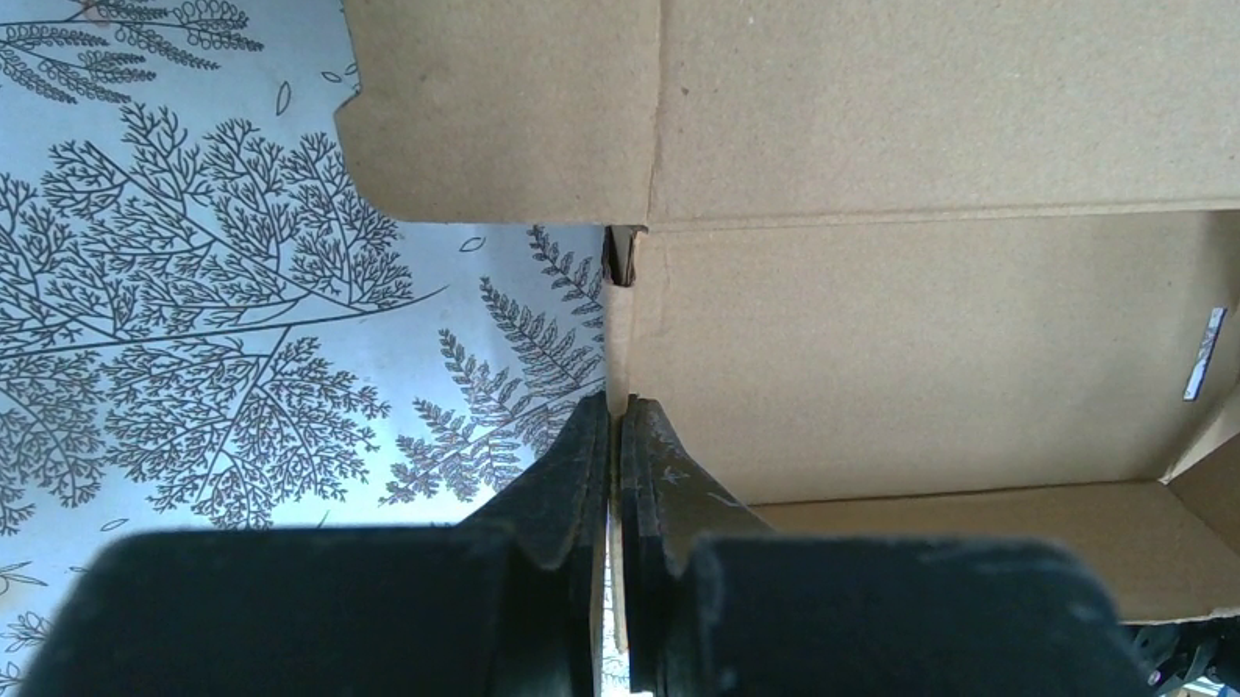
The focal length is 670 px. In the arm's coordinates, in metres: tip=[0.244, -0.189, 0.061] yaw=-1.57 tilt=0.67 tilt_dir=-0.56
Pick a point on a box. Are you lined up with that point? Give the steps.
Box: pixel (926, 158)
Where the gripper would land if lowered straight down: (557, 343)
Gap right in the image ≈ 0.034 m
Gap up in the image ≈ 0.057 m
Image right, in the arm's axes = (cos(yaw), sin(yaw)) = (cos(-1.57), sin(-1.57)) = (0.001, -1.000)
Image up, in the arm's axes = (-sin(yaw), cos(yaw)) = (1.000, 0.001)
Move = gap right × image right + gap up × image up = 0.034 × (0.001, -1.000) + 0.057 × (1.000, 0.001) = (0.057, -0.034) m
Target = tip + move = (0.244, -0.189) + (0.057, -0.034) = (0.301, -0.223) m
Distance to move = √(0.057² + (-0.034)²) = 0.066 m
Lined up (within 0.02 m)? 0.066 ≥ 0.02, so no
